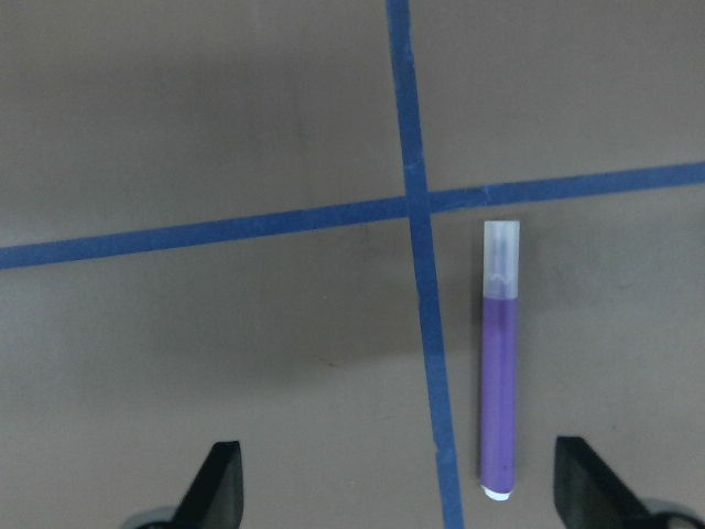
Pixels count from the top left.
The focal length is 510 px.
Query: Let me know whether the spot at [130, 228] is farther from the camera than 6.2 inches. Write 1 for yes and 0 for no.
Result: 1
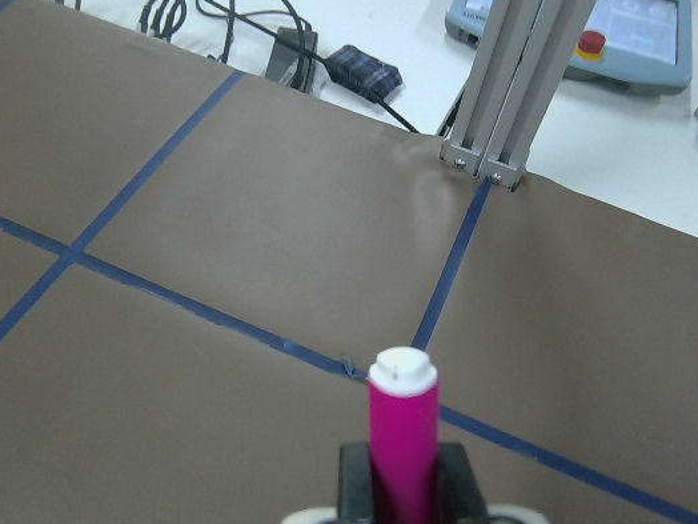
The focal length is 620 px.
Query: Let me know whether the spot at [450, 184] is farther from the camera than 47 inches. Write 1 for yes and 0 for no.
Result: 0
